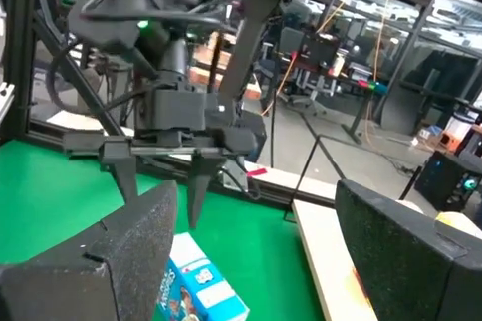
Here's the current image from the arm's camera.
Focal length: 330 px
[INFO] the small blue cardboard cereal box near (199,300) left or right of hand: Left.
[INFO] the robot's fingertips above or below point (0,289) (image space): Above.
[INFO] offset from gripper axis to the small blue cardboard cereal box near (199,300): 44 mm left and 196 mm down.
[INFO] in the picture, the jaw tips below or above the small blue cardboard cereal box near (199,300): Above.
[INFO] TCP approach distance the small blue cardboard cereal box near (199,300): 141 mm.
